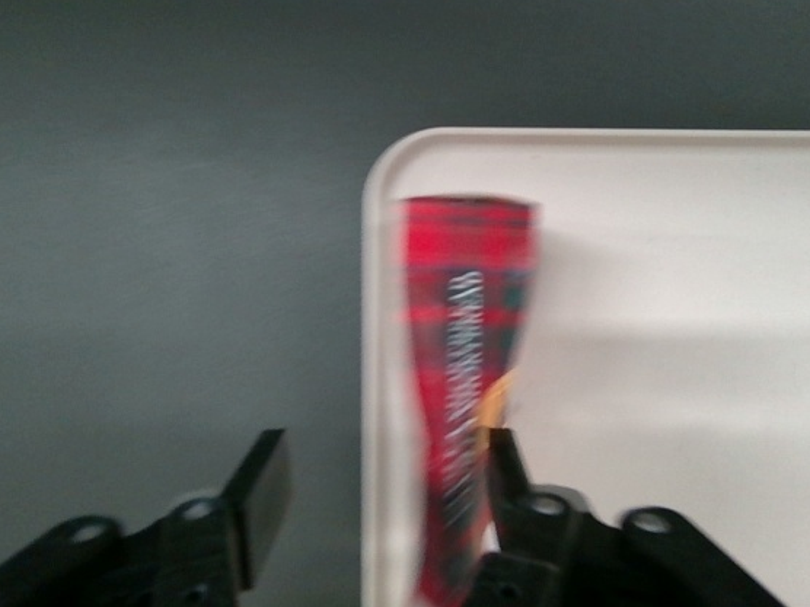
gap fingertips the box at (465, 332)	4.3 cm.
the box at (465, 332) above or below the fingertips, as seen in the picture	Above.
